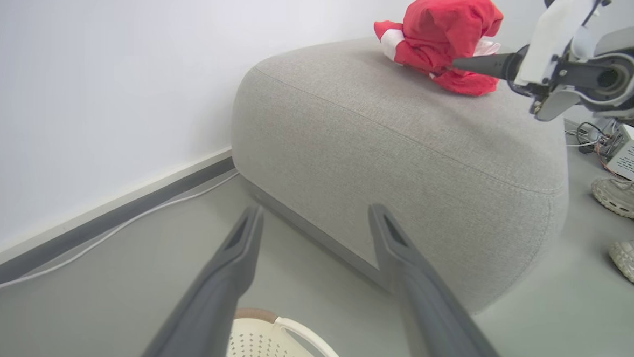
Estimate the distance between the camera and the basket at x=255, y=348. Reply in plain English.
The basket at x=255, y=348 lies at roughly 0.340 m from the camera.

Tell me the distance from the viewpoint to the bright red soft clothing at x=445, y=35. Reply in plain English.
The camera is separated from the bright red soft clothing at x=445, y=35 by 0.358 m.

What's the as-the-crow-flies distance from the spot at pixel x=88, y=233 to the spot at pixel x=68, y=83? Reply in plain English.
A string stretched from the spot at pixel x=88, y=233 to the spot at pixel x=68, y=83 would measure 0.296 m.

